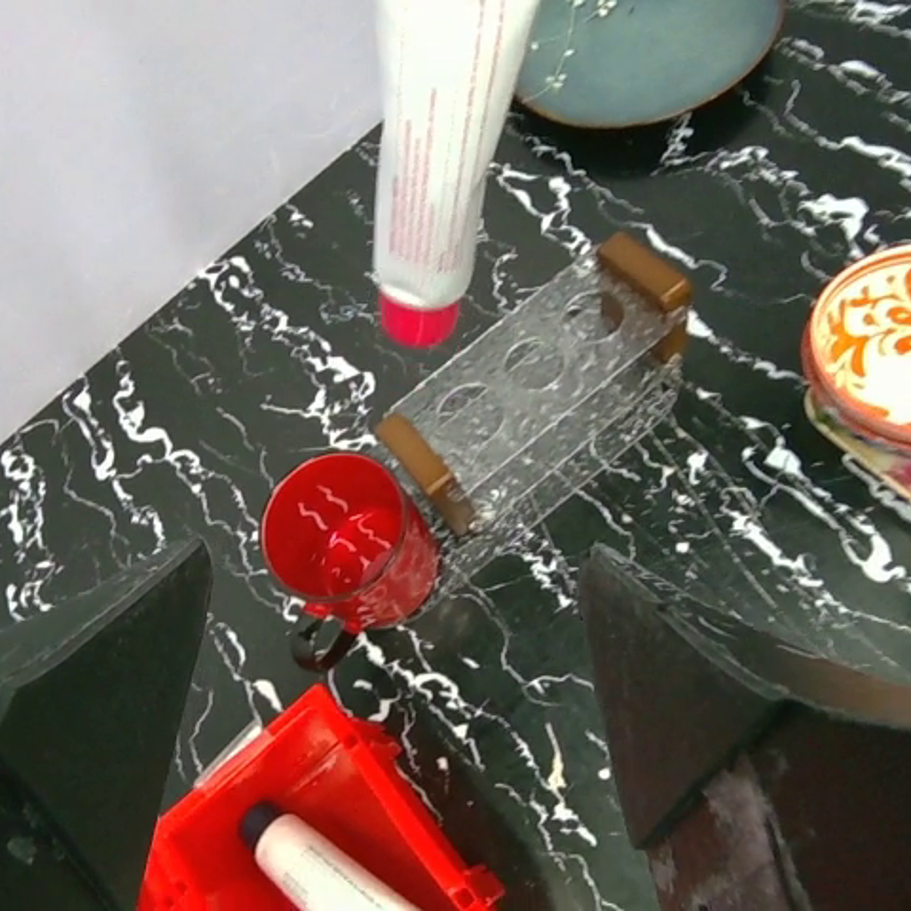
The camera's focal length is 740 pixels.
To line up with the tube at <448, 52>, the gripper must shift right.
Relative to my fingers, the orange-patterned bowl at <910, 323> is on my right.
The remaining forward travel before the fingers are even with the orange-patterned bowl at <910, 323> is 25 cm.
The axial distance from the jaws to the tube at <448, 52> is 10 cm.
